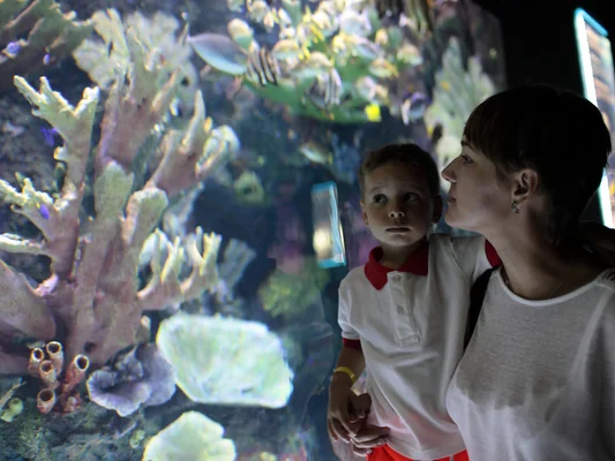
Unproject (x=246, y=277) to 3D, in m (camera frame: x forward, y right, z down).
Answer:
(2.57, -0.32, 0.24)

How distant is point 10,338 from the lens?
179cm

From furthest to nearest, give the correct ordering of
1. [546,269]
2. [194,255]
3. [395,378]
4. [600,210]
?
[600,210] > [194,255] > [395,378] > [546,269]

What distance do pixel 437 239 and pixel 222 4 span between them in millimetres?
2037

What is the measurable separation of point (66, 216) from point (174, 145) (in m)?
0.65

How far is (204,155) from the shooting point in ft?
8.26

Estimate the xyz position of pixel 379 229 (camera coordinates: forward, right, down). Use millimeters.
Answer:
(1356, 198, -2)

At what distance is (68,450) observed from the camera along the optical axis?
1.88m

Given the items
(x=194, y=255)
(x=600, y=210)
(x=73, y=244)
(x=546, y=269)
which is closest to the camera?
(x=546, y=269)

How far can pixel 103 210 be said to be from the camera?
6.87ft

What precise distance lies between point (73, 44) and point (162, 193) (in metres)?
0.73

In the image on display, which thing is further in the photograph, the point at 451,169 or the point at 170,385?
the point at 170,385

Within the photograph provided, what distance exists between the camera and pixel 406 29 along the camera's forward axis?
367 cm

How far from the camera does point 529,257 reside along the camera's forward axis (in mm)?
928

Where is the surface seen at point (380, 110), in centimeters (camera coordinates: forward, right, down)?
(341, 51, -84)

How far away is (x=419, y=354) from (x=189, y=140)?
168 cm

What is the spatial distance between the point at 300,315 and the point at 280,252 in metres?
0.37

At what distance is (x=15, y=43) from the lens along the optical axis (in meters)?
1.95

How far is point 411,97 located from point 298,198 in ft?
4.52

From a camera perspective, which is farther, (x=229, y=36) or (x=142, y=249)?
(x=229, y=36)

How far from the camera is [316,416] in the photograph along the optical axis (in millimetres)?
2757

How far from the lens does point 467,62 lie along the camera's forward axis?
13.6 feet

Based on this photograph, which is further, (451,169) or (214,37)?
(214,37)
